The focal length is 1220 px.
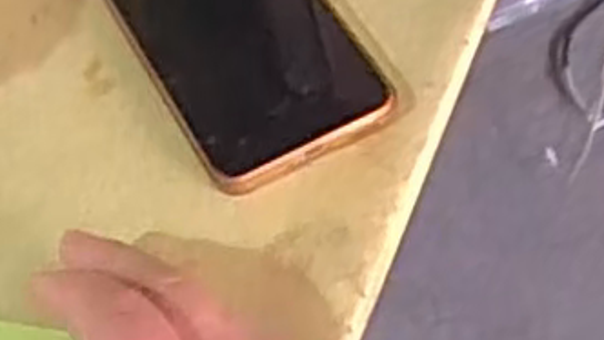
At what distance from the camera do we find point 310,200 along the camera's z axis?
1.483 ft

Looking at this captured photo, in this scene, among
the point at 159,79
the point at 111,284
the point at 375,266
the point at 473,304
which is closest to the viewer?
the point at 111,284

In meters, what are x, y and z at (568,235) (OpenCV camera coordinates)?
(0.268, 0.066, 1.262)

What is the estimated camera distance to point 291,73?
0.469 metres

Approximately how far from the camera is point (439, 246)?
1200 mm

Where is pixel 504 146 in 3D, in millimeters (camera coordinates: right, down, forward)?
(210, -25, 1294)

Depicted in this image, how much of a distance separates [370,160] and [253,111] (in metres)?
0.047

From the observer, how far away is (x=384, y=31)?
1.629ft

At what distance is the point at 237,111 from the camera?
46.3 centimetres

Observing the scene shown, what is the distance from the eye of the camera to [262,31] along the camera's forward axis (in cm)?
48.3

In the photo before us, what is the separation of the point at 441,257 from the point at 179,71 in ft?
2.466

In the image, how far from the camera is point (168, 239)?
0.443 m

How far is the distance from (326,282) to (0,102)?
0.155 metres

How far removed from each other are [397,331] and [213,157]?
0.729m

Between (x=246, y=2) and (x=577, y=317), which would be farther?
(x=577, y=317)

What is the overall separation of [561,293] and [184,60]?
0.818 meters

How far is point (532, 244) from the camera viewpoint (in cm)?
124.7

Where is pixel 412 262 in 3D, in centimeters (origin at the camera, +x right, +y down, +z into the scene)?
(10.5, 8.9, 118.5)

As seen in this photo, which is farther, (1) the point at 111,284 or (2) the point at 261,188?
(2) the point at 261,188

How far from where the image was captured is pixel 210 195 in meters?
0.455

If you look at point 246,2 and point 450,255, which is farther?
point 450,255

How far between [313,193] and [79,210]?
0.088 metres

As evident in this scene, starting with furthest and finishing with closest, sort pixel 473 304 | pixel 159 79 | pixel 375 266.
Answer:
pixel 473 304
pixel 159 79
pixel 375 266
